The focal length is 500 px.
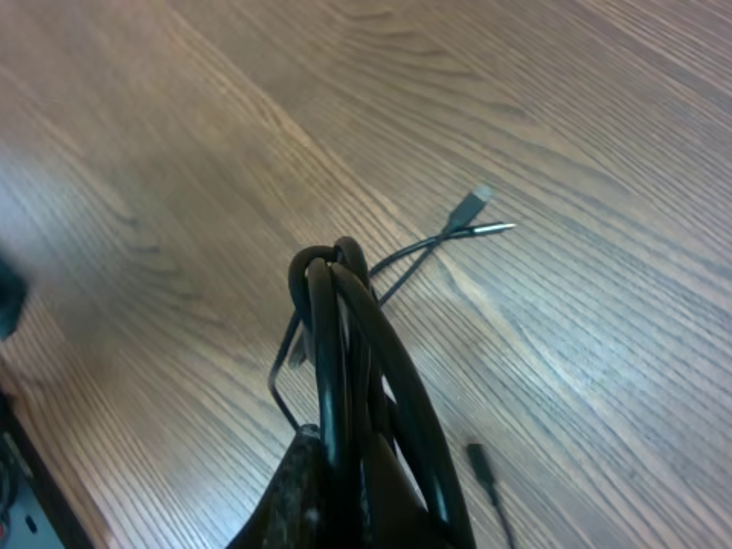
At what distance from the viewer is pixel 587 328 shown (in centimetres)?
34.0

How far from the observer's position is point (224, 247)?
0.418 metres

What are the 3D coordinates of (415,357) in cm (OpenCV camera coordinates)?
(3.6, 6.1, 36.5)

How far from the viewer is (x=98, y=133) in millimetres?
475

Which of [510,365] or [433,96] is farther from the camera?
[433,96]

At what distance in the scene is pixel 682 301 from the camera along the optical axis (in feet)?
1.079

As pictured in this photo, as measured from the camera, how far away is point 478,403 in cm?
34.8

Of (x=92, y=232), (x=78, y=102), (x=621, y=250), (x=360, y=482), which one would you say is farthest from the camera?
(x=78, y=102)

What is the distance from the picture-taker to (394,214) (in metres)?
0.387

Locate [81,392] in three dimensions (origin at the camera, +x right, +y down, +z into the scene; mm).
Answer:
(-251, 104, 429)

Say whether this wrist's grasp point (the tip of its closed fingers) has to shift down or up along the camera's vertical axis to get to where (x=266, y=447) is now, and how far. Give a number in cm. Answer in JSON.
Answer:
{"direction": "down", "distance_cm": 9.9}

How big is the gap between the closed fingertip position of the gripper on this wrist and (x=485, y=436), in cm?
27.4

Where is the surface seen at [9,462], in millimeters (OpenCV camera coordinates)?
(-294, 155, 399)

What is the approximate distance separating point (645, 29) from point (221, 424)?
0.441 m

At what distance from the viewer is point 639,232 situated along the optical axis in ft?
1.123

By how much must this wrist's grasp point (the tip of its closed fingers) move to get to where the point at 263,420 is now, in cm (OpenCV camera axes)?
(-7.8, 7.9, 29.0)

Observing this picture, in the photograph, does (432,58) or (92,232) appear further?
(92,232)

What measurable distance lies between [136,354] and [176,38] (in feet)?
0.991

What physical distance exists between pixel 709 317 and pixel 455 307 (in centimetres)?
16.3

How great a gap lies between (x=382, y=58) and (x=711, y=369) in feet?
1.091

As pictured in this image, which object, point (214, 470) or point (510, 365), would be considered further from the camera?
point (214, 470)

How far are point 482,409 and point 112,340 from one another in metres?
0.319

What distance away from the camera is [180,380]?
0.408 m

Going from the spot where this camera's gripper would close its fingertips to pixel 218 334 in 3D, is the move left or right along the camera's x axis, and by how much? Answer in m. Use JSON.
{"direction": "left", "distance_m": 0.119}

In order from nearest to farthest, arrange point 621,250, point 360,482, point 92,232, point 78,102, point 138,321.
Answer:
1. point 360,482
2. point 621,250
3. point 138,321
4. point 92,232
5. point 78,102

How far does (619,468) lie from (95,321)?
43.2cm

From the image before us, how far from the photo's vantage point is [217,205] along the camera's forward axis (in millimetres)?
428
